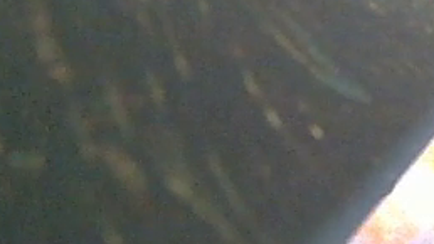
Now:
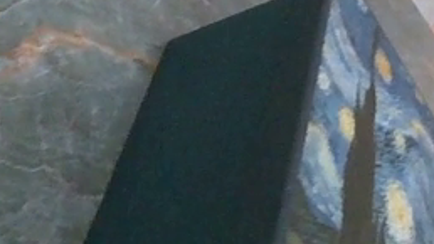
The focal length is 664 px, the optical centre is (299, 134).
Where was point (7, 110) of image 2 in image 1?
out of view
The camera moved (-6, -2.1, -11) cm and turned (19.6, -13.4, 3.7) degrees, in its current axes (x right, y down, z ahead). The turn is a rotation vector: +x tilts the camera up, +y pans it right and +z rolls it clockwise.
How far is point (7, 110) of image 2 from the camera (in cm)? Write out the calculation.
In image 1: out of view, so can't triangulate
Estimated depth ~ 18.6 cm
